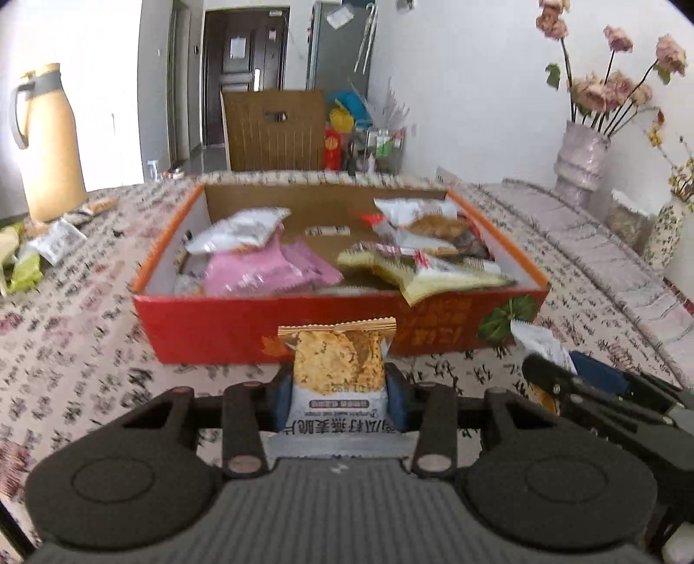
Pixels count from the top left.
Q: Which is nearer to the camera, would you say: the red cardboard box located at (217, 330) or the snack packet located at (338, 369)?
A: The snack packet.
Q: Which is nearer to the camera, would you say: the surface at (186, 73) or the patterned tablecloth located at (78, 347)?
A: The patterned tablecloth located at (78, 347).
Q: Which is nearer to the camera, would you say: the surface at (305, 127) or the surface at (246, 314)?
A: The surface at (246, 314).
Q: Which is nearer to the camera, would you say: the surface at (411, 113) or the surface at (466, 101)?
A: The surface at (466, 101).
